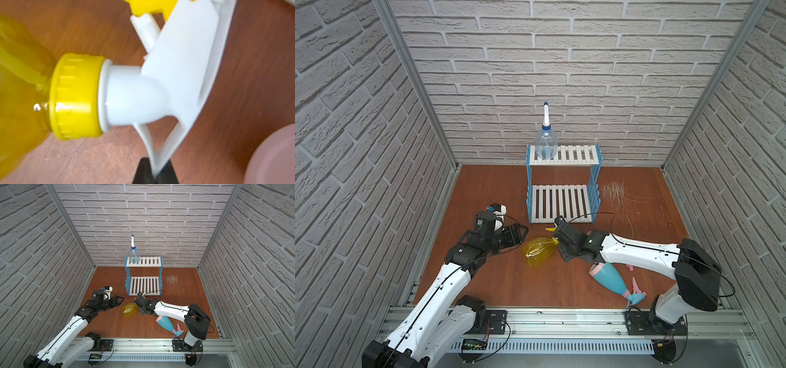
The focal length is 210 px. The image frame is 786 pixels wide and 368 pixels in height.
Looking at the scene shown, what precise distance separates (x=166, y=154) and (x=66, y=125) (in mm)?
41

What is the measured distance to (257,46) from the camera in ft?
0.557

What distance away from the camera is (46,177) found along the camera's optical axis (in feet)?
0.575

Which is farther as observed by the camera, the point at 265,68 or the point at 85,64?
the point at 265,68

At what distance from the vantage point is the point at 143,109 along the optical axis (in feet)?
0.277

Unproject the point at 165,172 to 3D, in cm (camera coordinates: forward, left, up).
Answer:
(8.8, -0.7, -2.8)

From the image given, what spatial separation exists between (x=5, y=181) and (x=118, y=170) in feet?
0.269

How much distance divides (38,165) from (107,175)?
0.168 ft

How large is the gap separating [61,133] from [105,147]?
3.66 inches

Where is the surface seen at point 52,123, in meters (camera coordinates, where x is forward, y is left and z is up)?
(0.082, 0.034, -0.010)

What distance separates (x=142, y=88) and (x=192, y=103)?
2.1 cm

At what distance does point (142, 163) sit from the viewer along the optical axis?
96 millimetres

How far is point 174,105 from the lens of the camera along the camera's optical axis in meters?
0.087

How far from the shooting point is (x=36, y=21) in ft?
0.535

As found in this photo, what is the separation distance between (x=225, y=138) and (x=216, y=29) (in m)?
0.112

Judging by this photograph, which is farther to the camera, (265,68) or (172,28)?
(265,68)

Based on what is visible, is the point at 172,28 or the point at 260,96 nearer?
the point at 172,28

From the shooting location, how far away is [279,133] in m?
0.141

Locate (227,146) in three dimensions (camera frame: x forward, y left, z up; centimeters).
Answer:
(17.7, -6.4, -3.9)

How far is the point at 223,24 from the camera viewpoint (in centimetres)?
8.7

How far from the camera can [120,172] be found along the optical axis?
17.6 centimetres
